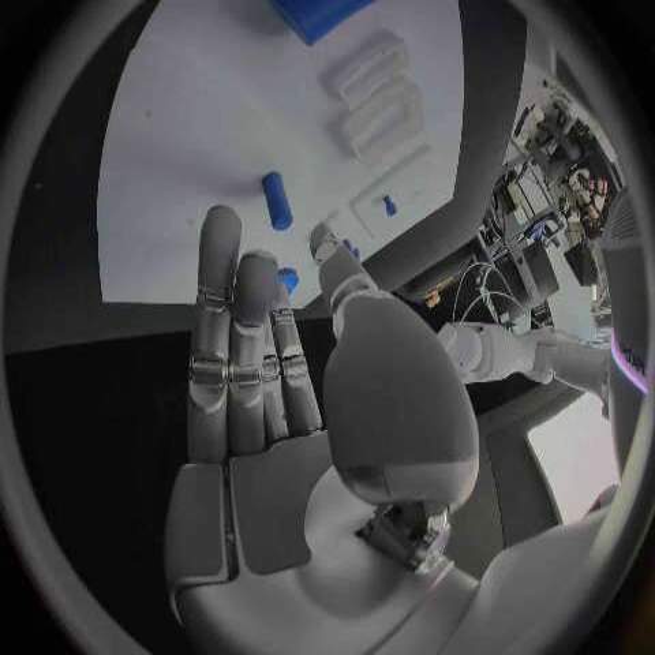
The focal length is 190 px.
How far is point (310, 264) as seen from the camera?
29.4cm

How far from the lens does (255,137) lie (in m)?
0.100

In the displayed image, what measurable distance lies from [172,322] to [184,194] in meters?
0.213

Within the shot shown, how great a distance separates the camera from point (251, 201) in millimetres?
148

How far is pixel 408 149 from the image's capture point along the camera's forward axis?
0.153 meters

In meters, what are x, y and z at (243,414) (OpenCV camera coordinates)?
(-0.038, 0.034, 0.078)

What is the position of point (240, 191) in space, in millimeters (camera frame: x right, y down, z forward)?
(-73, -93, 133)

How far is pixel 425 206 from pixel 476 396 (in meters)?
3.036

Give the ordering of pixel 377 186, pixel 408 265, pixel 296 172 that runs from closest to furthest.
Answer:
1. pixel 296 172
2. pixel 377 186
3. pixel 408 265

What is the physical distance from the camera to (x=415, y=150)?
0.156 meters

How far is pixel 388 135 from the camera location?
0.134 metres

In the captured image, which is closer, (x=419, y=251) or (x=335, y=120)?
(x=335, y=120)

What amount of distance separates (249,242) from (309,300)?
245 millimetres

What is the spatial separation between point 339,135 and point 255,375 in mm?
163

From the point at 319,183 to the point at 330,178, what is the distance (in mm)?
12

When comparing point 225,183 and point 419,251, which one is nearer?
point 225,183

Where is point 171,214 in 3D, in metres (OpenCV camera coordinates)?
(-0.129, -0.075, 0.111)

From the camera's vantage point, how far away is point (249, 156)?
0.111 meters

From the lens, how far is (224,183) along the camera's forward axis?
11.9 cm

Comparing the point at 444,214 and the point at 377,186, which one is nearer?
the point at 377,186

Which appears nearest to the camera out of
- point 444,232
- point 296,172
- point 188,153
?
point 188,153

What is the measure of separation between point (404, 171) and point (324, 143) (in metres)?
0.113

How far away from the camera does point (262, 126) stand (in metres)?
0.096
